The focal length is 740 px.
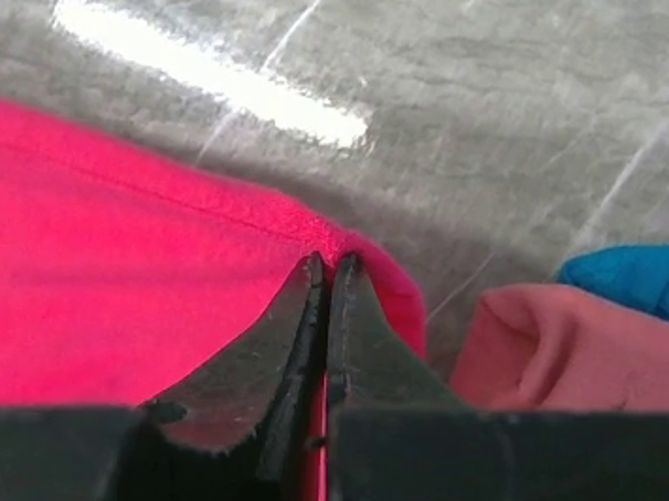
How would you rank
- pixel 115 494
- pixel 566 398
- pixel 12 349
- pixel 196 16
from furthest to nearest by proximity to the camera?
pixel 12 349 → pixel 196 16 → pixel 566 398 → pixel 115 494

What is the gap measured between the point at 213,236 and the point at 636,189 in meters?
0.134

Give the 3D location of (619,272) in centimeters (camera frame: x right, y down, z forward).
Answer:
(8.1, 0.6, 21.1)

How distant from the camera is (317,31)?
0.238m

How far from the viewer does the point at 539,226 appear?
22.5 centimetres

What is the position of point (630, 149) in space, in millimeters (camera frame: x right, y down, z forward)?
(88, -30, 217)

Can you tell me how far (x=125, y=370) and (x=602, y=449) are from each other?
0.246 m

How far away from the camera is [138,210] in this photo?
25.7 cm

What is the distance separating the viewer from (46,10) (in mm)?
263

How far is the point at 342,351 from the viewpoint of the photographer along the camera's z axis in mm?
96

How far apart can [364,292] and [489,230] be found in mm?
117

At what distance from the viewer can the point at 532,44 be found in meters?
0.221

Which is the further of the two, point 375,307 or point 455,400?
point 375,307

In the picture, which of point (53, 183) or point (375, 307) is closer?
point (375, 307)

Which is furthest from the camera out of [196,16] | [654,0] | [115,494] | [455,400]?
[196,16]

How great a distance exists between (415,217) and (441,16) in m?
0.064

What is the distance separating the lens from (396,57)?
0.762 feet

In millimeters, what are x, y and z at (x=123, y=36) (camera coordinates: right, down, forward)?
(-74, -75, 256)

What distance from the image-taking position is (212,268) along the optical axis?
0.819ft

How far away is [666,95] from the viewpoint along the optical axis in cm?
21.3

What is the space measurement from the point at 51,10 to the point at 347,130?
0.390 feet
